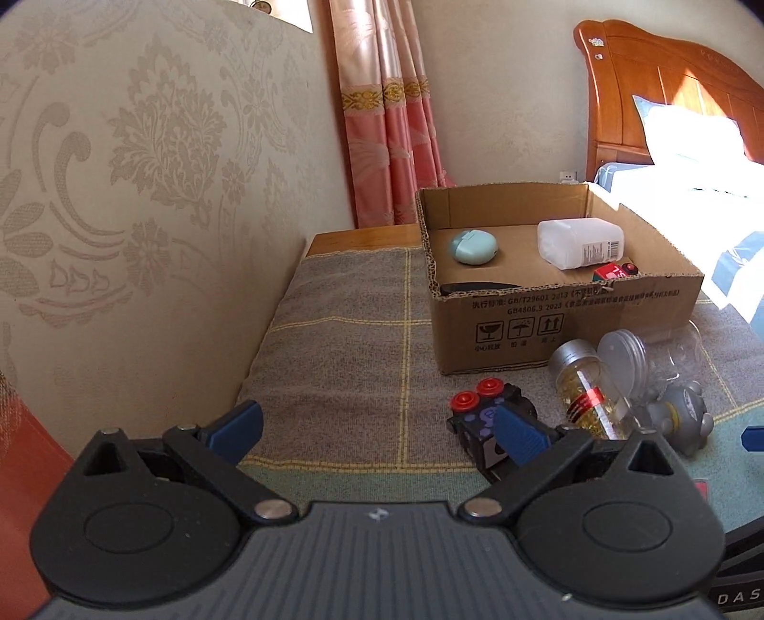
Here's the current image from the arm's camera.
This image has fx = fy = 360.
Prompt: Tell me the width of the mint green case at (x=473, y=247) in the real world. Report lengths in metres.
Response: 0.053 m

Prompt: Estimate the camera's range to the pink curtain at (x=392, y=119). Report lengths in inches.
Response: 30.2 in

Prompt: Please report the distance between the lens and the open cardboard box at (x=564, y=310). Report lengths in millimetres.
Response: 236 mm

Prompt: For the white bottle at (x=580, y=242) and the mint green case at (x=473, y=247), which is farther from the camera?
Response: the mint green case

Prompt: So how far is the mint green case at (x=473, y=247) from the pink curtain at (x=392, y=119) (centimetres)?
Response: 58.0 cm

